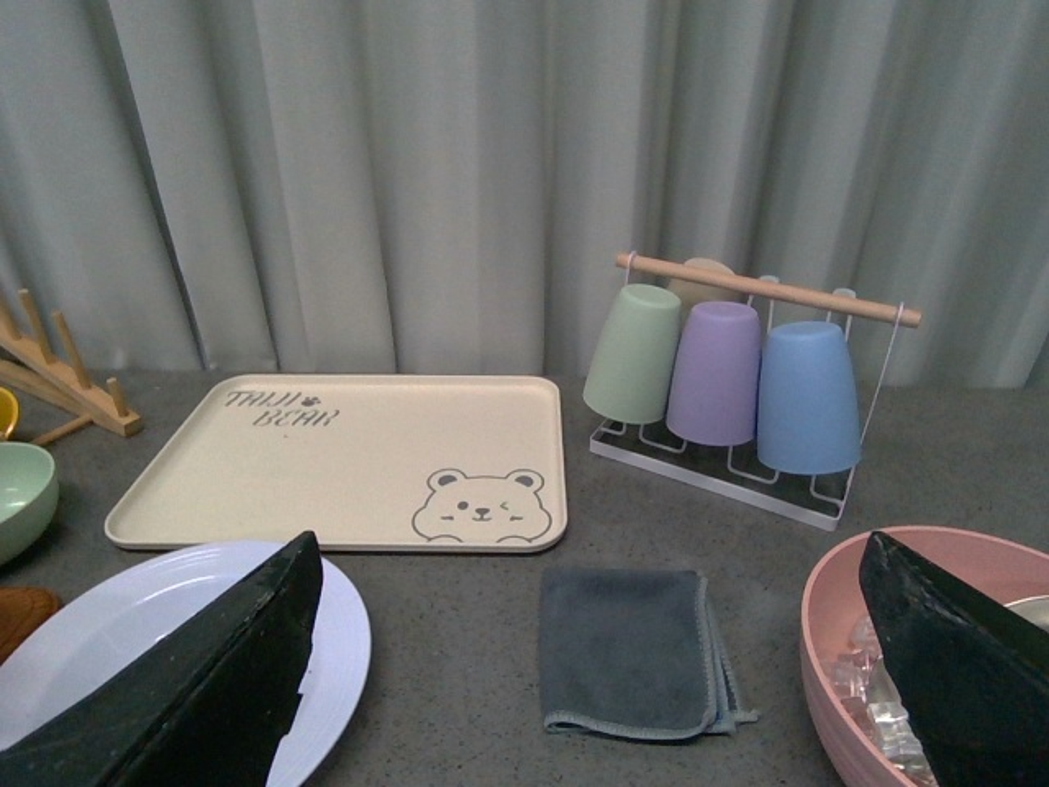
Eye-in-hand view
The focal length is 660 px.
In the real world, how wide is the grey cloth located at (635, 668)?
12.2 cm
